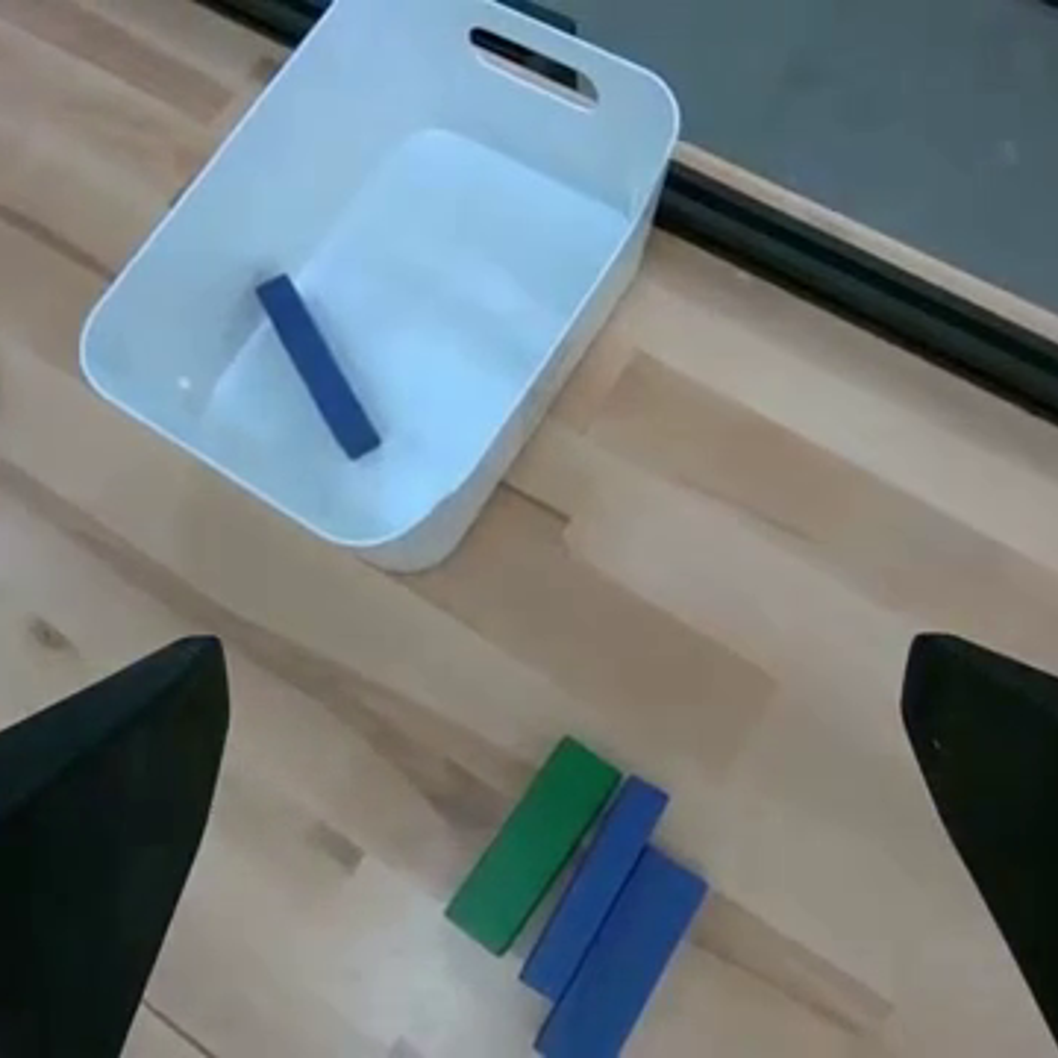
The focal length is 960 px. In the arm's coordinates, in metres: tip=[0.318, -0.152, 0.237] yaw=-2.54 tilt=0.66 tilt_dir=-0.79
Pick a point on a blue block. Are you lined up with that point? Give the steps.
Blue block: pixel (630, 821)
Where the gripper would land if lowered straight down: (621, 769)
Offset right in the image: about 0.003 m
Offset up in the image: about -0.018 m
Image right, in the arm's axes = (cos(yaw), sin(yaw)) = (cos(-2.54), sin(-2.54)) = (-0.824, -0.566)
Image up, in the arm's axes = (-sin(yaw), cos(yaw)) = (0.566, -0.824)
Move = offset right * image right + offset up * image up = 0.003 * (-0.824, -0.566) + (-0.018) * (0.566, -0.824) = (-0.013, 0.013) m
Goal = tip + move = (0.318, -0.152) + (-0.013, 0.013) = (0.305, -0.139) m
Length of the move = sqrt((-0.013)^2 + 0.013^2) = 0.018 m
Lined up (within 0.02 m)? 0.018 < 0.02, so yes
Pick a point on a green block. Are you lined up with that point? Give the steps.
Green block: pixel (524, 856)
Where the gripper would land if lowered straight down: (621, 769)
Offset right in the image: about -0.034 m
Offset up in the image: about -0.029 m
Image right, in the arm's axes = (cos(yaw), sin(yaw)) = (cos(-2.54), sin(-2.54)) = (-0.824, -0.566)
Image up, in the arm's axes = (-sin(yaw), cos(yaw)) = (0.566, -0.824)
Move = offset right * image right + offset up * image up = -0.034 * (-0.824, -0.566) + (-0.029) * (0.566, -0.824) = (0.012, 0.043) m
Goal = tip + move = (0.318, -0.152) + (0.012, 0.043) = (0.330, -0.109) m
Length of the move = sqrt(0.012^2 + 0.043^2) = 0.045 m
Lined up (within 0.02 m)? 0.045 >= 0.02, so no
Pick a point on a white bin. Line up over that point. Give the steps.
White bin: pixel (415, 180)
Where the gripper would land if lowered straight down: (621, 769)
Offset right in the image: about -0.080 m
Offset up in the image: about 0.246 m
Image right, in the arm's axes = (cos(yaw), sin(yaw)) = (cos(-2.54), sin(-2.54)) = (-0.824, -0.566)
Image up, in the arm's axes = (-sin(yaw), cos(yaw)) = (0.566, -0.824)
Move = offset right * image right + offset up * image up = -0.080 * (-0.824, -0.566) + 0.246 * (0.566, -0.824) = (0.205, -0.157) m
Goal = tip + move = (0.318, -0.152) + (0.205, -0.157) = (0.523, -0.309) m
Length of the move = sqrt(0.205^2 + (-0.157)^2) = 0.258 m
Lined up already (within 0.02 m)? 0.258 >= 0.02, so no
